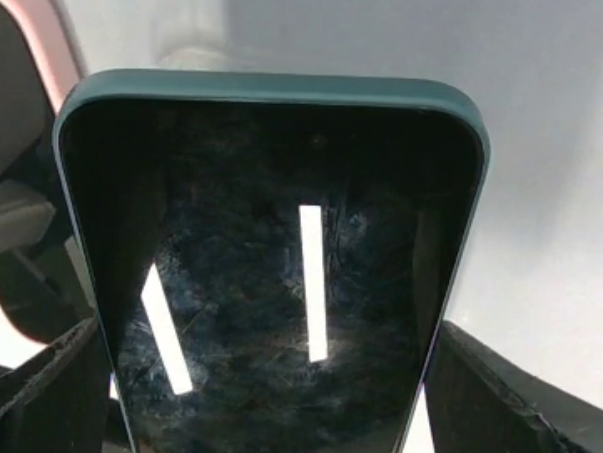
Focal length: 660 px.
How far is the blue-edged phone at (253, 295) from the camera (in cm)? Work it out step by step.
True size ≈ 6.9 cm
Endpoints: (95, 289), (446, 303)
Size in the image = √((446 - 95)² + (303 - 289)²) = 351 px
Depth = focal length × true size / size in the image = 660 × 6.9 / 351 = 13.0 cm
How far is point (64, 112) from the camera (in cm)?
10.4
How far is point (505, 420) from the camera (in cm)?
9.6
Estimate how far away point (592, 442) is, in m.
0.08
